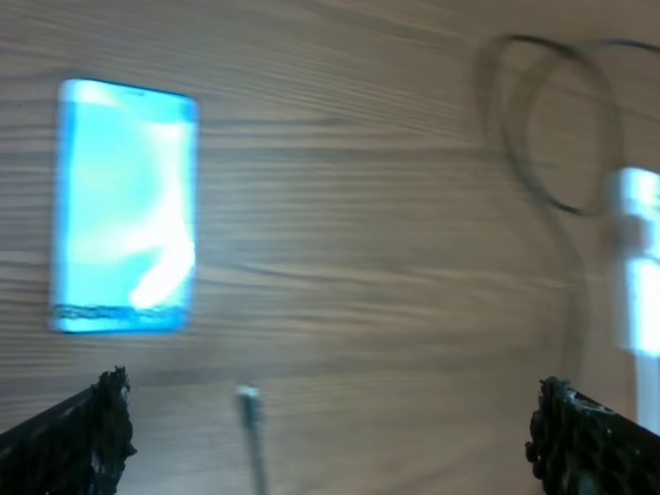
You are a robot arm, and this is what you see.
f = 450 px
The true length of the phone near x=124, y=215, not its pixel size, is 0.156 m.
The phone near x=124, y=215 lies at roughly 0.283 m from the camera.
